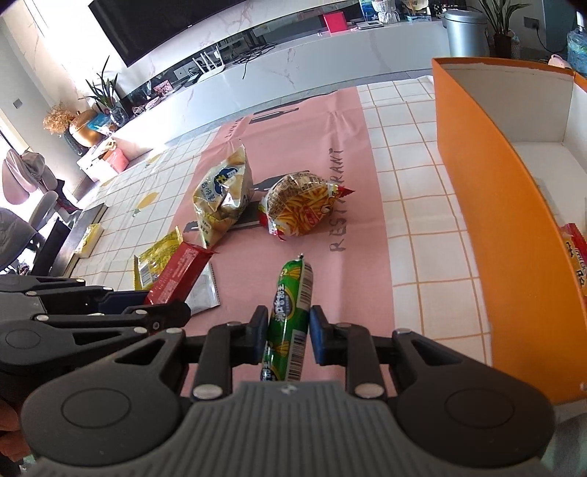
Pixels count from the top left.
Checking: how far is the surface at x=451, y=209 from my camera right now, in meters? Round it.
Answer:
0.24
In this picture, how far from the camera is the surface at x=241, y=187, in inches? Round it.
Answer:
11
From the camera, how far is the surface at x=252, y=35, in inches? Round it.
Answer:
57
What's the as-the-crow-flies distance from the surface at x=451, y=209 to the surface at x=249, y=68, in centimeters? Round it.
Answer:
162
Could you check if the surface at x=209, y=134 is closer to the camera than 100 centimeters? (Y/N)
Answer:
Y
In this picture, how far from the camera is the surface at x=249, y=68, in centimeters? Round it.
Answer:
141
